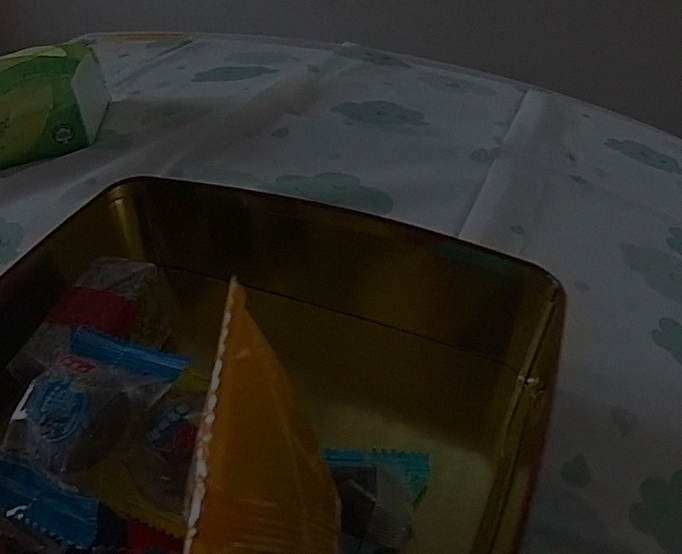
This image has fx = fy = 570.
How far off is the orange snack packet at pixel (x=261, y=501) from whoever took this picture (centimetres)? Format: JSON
{"value_cm": 8.7}
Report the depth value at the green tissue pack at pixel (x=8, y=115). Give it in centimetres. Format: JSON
{"value_cm": 33.0}
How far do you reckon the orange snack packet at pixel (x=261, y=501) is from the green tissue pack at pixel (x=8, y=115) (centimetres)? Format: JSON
{"value_cm": 35.2}
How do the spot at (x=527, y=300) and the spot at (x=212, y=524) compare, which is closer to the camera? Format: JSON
{"value": "spot at (x=212, y=524)"}
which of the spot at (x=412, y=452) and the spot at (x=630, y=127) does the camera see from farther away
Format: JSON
{"value": "spot at (x=630, y=127)"}
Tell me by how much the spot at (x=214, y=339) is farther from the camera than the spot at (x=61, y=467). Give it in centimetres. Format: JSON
{"value_cm": 9.0}
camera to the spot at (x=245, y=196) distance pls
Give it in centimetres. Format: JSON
{"value_cm": 20.9}
